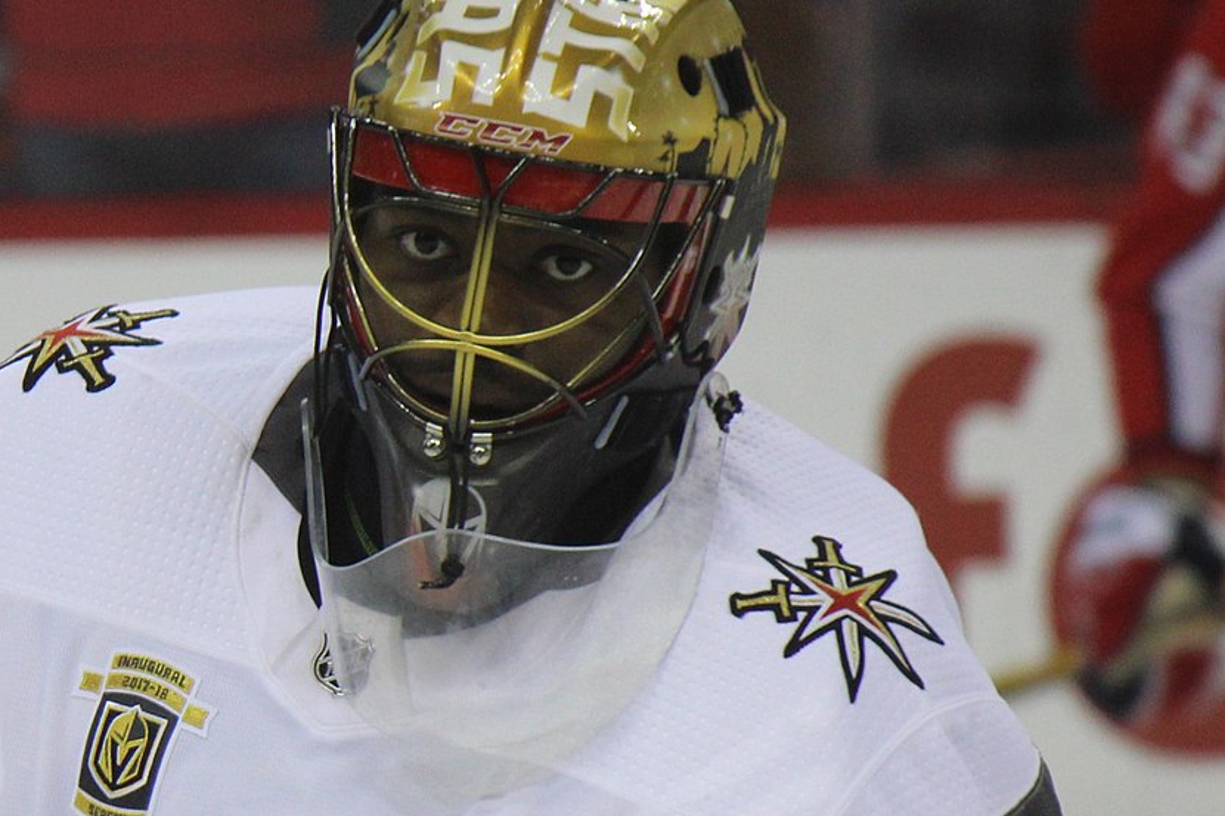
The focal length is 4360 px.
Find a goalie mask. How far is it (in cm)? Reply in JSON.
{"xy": [524, 300], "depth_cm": 217.3}
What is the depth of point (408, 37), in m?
2.211
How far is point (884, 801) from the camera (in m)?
2.074
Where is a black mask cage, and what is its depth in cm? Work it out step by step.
Pixel: (501, 340)
Opposite edges: (368, 555), (579, 167)
Span in pixels = sqrt((579 - 368)**2 + (555 - 167)**2) = 442 px
Actual span ~ 22.1 cm
Distance from the camera = focal length * actual span / span in pixels = 4360 * 22.1 / 442 = 218.0 cm
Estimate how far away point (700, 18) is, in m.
2.221
